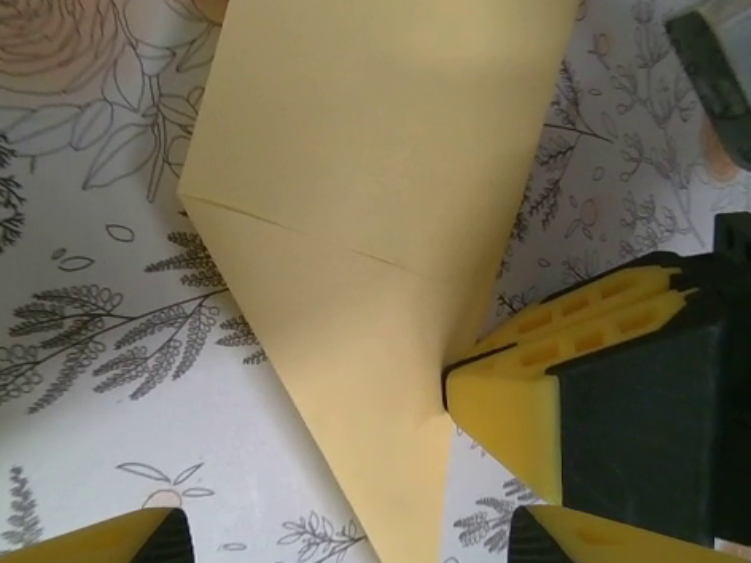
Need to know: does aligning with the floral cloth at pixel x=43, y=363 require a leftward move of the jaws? yes
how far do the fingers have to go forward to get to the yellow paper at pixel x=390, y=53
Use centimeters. 8.9 centimeters
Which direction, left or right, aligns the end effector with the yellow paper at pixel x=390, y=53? right
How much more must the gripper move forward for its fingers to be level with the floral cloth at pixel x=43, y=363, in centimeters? 3.0 centimeters
